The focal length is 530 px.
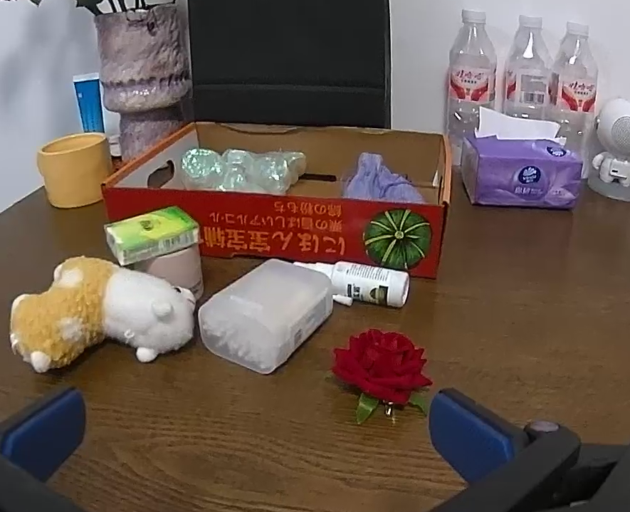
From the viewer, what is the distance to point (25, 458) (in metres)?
0.087

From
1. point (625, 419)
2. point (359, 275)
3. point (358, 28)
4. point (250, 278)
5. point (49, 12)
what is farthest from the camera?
point (49, 12)

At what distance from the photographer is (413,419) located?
31.7 cm

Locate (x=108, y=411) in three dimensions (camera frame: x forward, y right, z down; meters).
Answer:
(0.319, -0.134, 0.103)

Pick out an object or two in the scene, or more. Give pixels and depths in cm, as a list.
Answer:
- red rose (381, 366): 32.1 cm
- small white bottle (366, 284): 41.9 cm
- red cardboard box (280, 238): 47.8 cm
- yellow-and-white plush toy (99, 316): 36.0 cm
- translucent plastic box (270, 316): 34.8 cm
- green tissue pack (152, 234): 39.3 cm

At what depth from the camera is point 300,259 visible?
485mm

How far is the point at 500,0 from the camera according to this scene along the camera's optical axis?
0.639 meters

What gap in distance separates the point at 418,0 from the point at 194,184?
40.3cm

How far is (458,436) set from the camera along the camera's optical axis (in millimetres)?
118

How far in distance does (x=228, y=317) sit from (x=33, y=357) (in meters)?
0.139

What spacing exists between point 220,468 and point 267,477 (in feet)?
0.091

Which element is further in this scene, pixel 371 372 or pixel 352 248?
pixel 352 248

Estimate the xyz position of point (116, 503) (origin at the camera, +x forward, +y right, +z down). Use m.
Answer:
(0.255, -0.107, 0.138)

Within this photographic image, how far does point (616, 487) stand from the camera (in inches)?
2.63

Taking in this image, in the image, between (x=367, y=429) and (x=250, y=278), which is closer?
(x=367, y=429)

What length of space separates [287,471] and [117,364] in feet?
0.519

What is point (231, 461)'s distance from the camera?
28.7 cm

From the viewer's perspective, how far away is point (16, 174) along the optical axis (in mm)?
953
